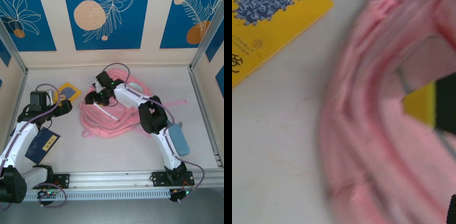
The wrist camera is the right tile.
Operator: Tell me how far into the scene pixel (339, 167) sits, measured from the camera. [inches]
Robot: 10.1 in
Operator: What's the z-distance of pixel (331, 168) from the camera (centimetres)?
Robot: 25.9 cm
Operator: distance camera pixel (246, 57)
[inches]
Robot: 9.4 in
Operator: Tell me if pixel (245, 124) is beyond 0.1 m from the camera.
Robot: yes
